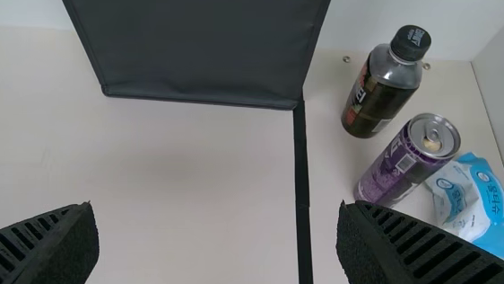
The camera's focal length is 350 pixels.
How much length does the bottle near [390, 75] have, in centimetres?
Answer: 16.5 centimetres.
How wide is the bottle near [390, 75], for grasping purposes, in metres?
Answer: 0.067 metres.
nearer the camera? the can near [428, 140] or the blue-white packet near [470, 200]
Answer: The can.
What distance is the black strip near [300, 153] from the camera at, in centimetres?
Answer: 51.2 centimetres.
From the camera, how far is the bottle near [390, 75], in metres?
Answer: 0.421 metres.
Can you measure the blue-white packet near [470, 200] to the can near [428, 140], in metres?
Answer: 0.129 metres.
